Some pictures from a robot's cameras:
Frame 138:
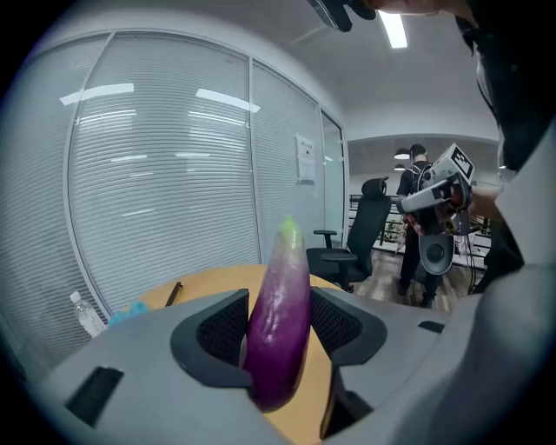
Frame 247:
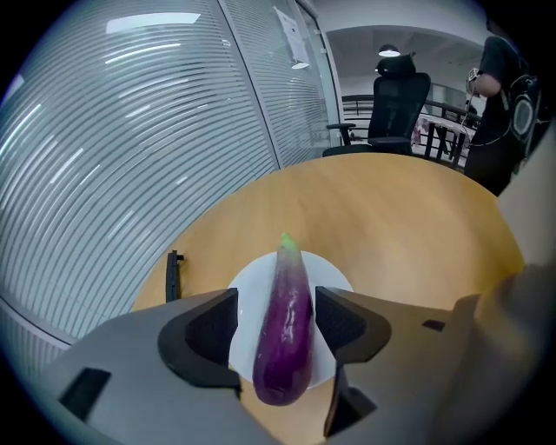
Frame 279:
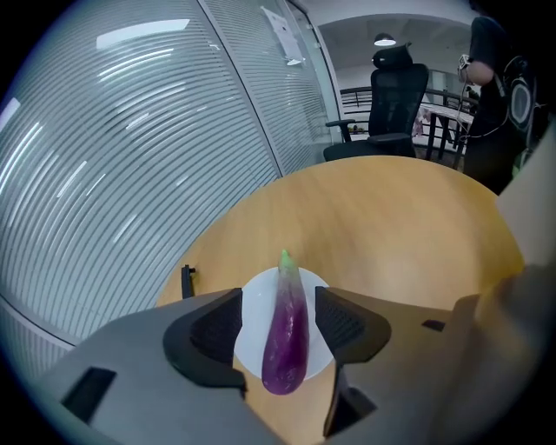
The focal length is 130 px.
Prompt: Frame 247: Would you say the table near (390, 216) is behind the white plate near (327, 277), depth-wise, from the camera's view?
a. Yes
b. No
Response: a

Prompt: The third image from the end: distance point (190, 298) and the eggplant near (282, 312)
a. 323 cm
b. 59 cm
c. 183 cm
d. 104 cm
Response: b

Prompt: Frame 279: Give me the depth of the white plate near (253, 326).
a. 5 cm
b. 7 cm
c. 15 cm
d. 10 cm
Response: c

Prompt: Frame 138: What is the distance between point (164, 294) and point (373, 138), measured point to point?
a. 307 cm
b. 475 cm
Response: a

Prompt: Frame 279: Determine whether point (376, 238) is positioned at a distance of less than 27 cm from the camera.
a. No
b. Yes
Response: b

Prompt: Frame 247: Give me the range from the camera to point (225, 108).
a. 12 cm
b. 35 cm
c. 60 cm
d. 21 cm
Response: b

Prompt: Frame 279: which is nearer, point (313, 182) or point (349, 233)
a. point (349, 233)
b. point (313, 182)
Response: a

